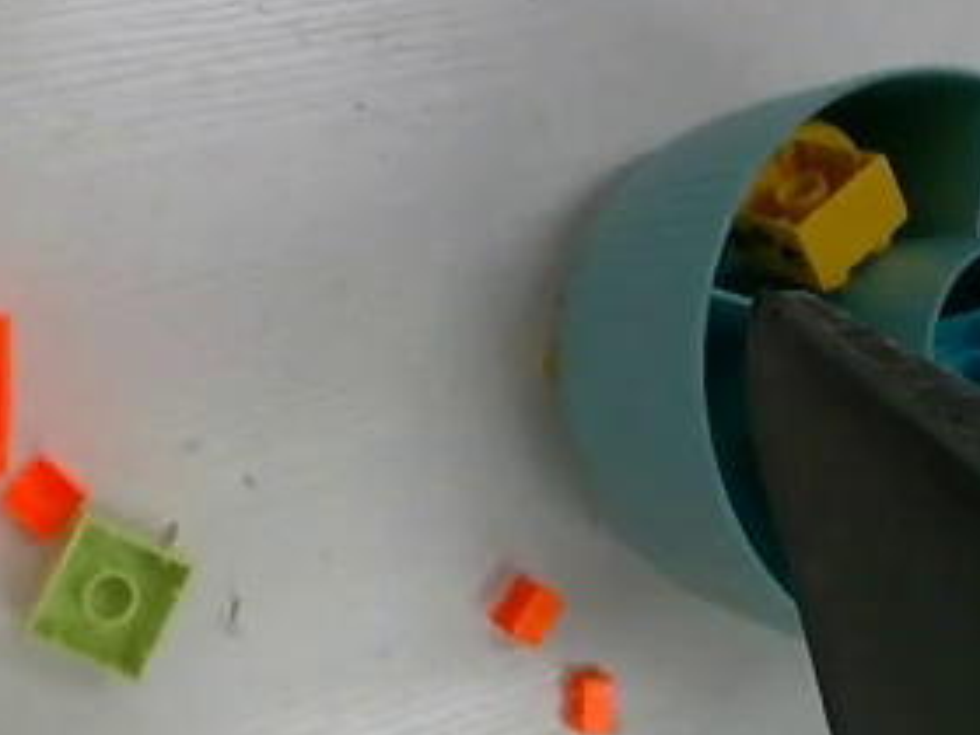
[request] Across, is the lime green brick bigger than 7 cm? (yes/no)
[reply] No
